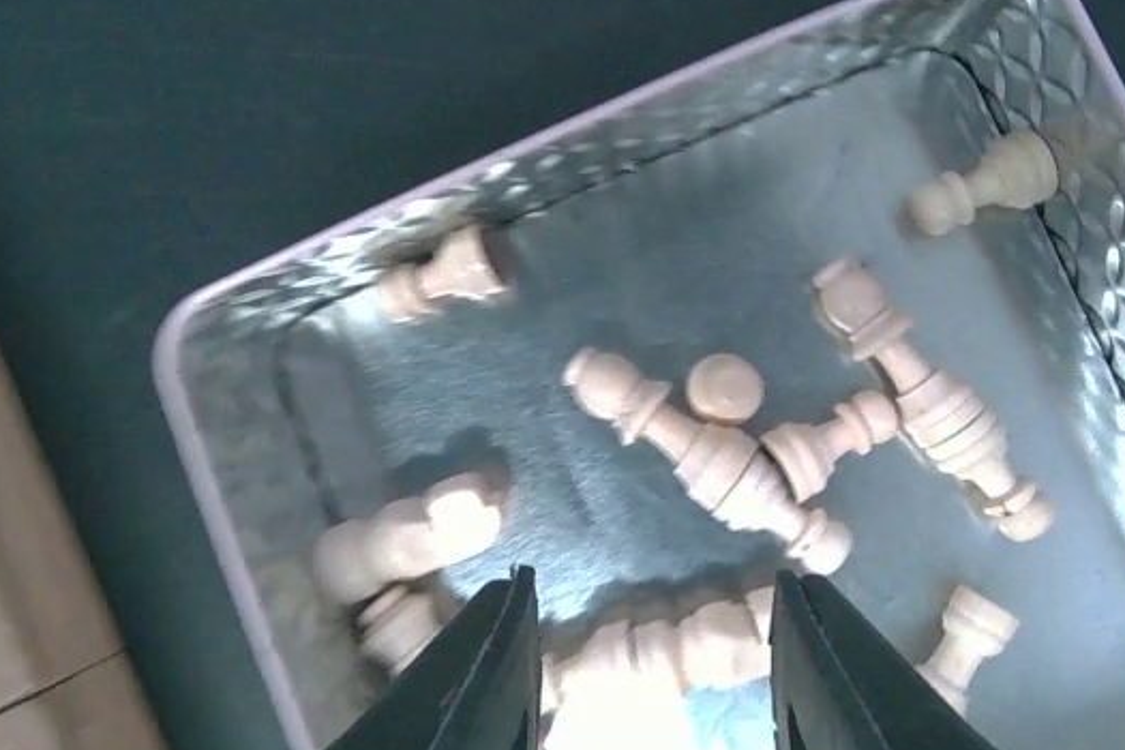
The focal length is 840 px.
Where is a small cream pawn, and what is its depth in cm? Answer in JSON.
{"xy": [1012, 176], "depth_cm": 16.9}
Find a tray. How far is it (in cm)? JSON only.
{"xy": [669, 221], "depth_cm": 18.7}
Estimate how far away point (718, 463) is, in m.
0.169
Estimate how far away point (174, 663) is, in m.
0.190
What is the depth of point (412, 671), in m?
0.069
